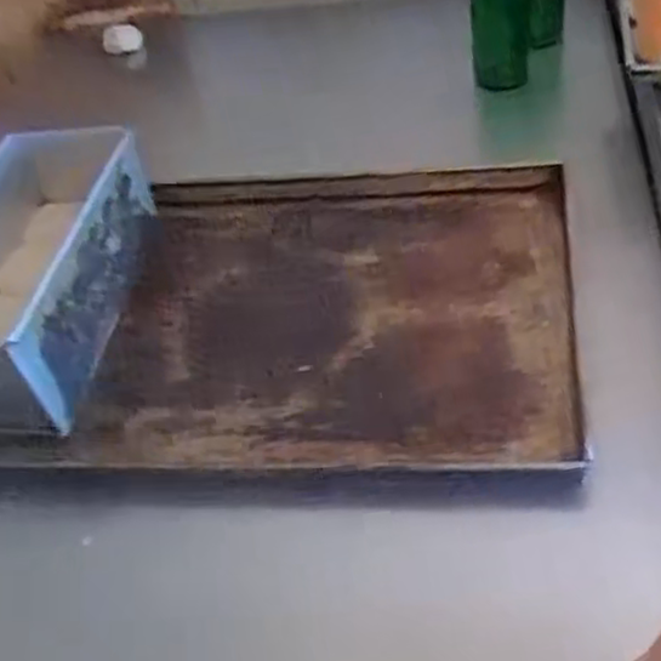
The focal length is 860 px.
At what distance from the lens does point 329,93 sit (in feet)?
4.998

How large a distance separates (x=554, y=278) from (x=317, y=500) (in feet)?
1.089

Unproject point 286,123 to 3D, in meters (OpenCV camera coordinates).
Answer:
(-0.078, -0.376, 1.575)

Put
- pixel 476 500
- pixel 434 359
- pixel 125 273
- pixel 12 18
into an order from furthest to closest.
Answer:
pixel 12 18 → pixel 125 273 → pixel 434 359 → pixel 476 500

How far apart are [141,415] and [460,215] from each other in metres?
0.398

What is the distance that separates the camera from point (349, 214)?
952 millimetres

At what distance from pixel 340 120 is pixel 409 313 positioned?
814 mm

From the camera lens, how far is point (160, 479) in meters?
0.726

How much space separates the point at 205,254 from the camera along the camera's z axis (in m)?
0.938

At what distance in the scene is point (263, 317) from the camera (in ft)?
2.837

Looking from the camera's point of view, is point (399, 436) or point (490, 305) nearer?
point (399, 436)

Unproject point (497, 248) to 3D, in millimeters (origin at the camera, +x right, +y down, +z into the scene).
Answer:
(174, -85, 886)

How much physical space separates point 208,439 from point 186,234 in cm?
28.4

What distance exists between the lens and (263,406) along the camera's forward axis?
2.573 ft

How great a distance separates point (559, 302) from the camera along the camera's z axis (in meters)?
0.827

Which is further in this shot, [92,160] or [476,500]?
[92,160]

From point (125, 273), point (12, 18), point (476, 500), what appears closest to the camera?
point (476, 500)

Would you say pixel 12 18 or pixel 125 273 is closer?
pixel 125 273

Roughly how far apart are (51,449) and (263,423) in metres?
0.185

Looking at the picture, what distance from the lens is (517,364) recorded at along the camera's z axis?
77.0 centimetres

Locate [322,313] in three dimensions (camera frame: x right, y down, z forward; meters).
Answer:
(-0.008, -0.017, 0.851)

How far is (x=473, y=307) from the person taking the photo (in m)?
0.835

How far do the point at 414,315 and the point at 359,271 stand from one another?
0.282 feet
